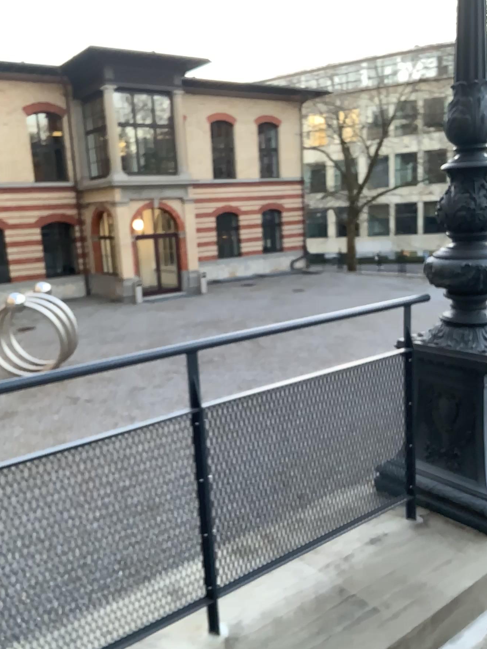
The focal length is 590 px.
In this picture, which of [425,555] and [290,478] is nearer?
[290,478]

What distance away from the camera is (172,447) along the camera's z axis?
73.3 inches

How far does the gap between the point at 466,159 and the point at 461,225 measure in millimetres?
278

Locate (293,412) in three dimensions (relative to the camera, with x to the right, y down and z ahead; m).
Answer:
(0.18, 0.32, 2.17)

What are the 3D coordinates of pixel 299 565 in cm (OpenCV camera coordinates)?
(22, 95, 234)

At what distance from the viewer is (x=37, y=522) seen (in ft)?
5.32

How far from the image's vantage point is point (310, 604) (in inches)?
84.1

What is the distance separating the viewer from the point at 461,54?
8.04ft

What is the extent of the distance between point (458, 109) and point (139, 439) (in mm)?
1877

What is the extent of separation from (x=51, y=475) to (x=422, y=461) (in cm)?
177

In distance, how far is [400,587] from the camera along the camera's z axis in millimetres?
2211

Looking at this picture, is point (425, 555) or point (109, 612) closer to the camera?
point (109, 612)

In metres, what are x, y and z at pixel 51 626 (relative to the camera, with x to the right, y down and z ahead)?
(-0.55, 0.86, 1.69)

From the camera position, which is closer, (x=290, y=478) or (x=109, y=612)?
(x=109, y=612)

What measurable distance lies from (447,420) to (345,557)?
0.76 metres

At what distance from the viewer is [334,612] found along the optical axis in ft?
6.86

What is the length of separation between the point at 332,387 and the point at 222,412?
52 centimetres

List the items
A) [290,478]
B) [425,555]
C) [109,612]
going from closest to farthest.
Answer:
[109,612]
[290,478]
[425,555]

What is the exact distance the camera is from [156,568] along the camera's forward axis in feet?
6.15

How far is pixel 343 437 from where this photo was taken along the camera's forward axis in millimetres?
2349

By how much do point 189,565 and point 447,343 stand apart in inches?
56.9

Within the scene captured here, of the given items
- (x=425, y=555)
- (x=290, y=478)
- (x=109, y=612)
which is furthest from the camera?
(x=425, y=555)

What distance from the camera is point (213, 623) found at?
1986 millimetres
